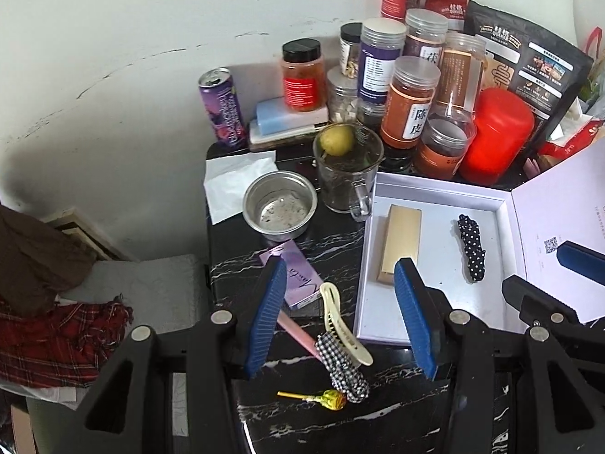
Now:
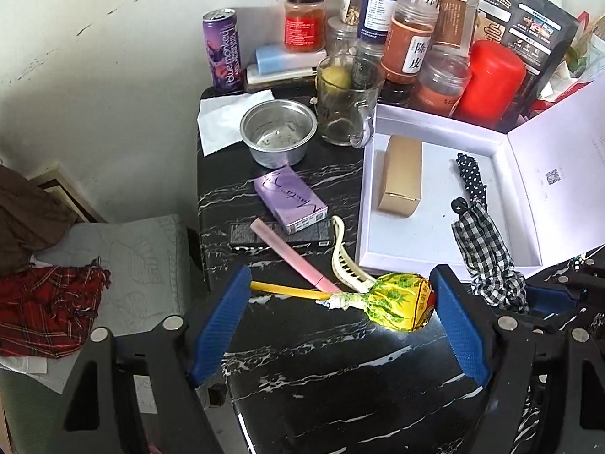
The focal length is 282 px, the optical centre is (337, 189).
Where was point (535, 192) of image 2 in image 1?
[532, 261]
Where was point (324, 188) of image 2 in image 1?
[326, 260]
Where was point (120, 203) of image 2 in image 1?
[138, 241]
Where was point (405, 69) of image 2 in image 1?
[406, 135]
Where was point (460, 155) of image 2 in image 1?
[462, 217]
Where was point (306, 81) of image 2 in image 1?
[309, 138]
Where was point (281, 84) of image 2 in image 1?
[284, 142]
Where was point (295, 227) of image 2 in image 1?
[298, 305]
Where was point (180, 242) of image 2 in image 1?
[198, 281]
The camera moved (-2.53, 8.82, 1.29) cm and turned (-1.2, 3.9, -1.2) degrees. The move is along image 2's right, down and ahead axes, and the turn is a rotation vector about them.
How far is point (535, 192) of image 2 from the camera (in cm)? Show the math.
Match in image 1: (532, 261)
Lens distortion: too large to triangulate
Estimated depth: about 30.5 cm
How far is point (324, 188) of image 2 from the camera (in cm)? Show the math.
Match in image 1: (326, 260)
Lens distortion: small
Corrected for the turn = (326, 260) rotated by (1.2, -3.9, 1.2) degrees = (305, 254)
Parallax in y = 254 - 188 = 66 px
Pixels from centre = 254 - 189 = 65 px
Depth = (focal length * move down - pixels from centre * move ahead) / parallax = (282 * 8.82 - 65 * 1.29) / 66 = (2487.24 - 83.85) / 66 = 2403.39 / 66 = 36.4 cm
